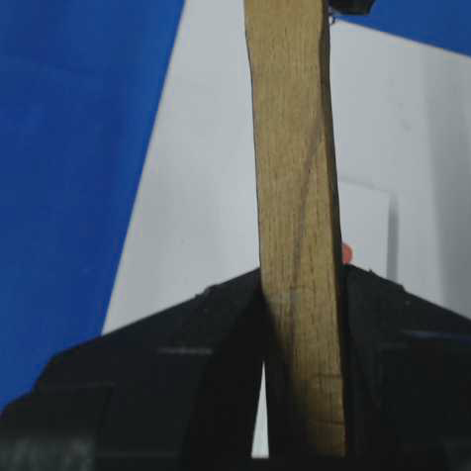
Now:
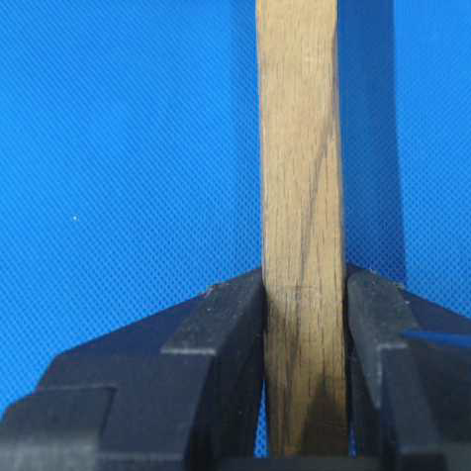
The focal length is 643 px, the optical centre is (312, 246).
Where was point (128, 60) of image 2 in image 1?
out of view
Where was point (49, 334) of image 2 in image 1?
out of view
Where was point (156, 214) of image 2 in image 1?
out of view
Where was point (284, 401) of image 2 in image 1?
moved
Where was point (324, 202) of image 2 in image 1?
moved
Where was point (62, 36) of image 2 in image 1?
out of view
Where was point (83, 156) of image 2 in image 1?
out of view
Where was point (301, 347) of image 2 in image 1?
moved
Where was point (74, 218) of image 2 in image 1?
out of view
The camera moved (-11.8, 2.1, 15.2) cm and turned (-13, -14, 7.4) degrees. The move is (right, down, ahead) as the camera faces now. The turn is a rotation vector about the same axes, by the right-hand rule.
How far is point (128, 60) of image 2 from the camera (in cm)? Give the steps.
Match in image 1: out of view, so can't triangulate
Depth ≈ 19.3 cm
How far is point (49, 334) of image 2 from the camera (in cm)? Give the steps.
Match in image 1: out of view, so can't triangulate
Depth ≈ 17.0 cm
